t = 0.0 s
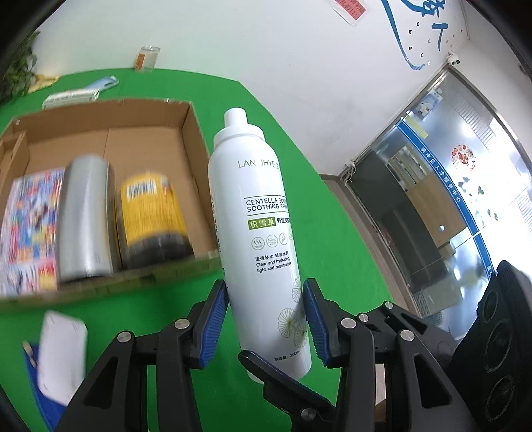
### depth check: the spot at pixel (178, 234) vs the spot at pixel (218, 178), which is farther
The spot at pixel (178, 234), by depth.

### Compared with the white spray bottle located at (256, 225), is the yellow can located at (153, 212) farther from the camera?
yes

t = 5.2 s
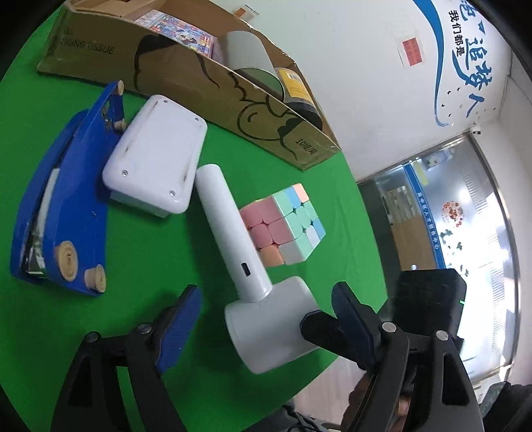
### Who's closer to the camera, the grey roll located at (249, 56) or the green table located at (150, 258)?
Closer: the green table

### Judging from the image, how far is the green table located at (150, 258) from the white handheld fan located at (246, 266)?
6.4 centimeters or so.

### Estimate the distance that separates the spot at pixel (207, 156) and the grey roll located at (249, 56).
approx 12.3 centimeters

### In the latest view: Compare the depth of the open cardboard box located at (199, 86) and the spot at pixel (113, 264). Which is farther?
The open cardboard box located at (199, 86) is the more distant one.

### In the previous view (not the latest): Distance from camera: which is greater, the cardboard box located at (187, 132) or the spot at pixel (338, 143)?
I'd go with the spot at pixel (338, 143).

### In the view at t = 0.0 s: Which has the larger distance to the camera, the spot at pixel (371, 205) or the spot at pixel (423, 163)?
Farther: the spot at pixel (371, 205)

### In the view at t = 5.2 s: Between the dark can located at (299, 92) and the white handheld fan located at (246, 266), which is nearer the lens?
The nearer one is the white handheld fan.

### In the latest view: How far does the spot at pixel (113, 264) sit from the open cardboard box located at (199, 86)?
I get 17.5 centimeters.

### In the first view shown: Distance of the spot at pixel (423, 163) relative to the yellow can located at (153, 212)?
It's about 258.4 centimeters.

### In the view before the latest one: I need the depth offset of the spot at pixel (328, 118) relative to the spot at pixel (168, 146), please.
109.0 centimeters more distance.

